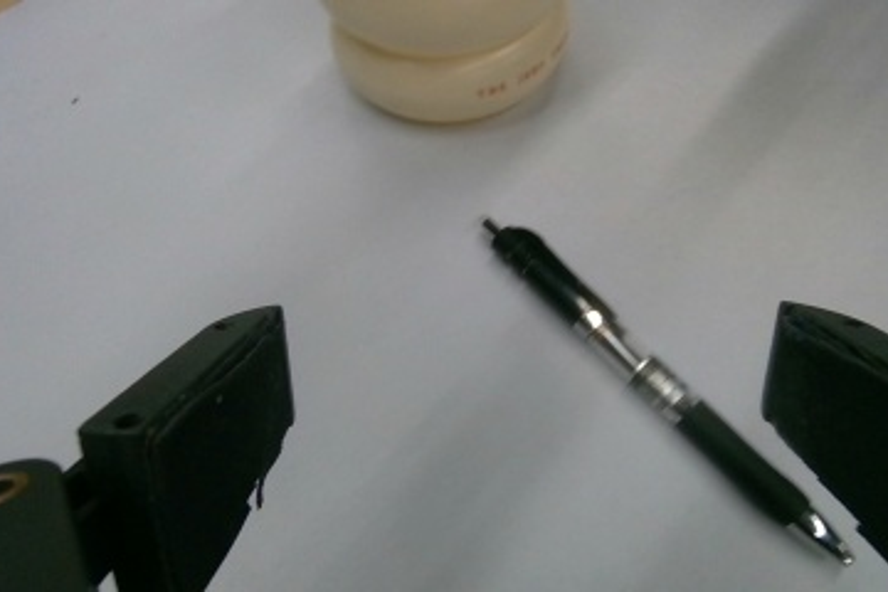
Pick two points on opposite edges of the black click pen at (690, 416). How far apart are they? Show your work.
Real span ≈ 14.4 cm
Opposite edges: (488, 220), (837, 558)
Span in pixels = √((837 - 488)² + (558 - 220)²) = 486 px
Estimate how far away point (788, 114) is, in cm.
22.4
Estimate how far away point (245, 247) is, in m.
0.205
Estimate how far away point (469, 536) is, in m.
0.154
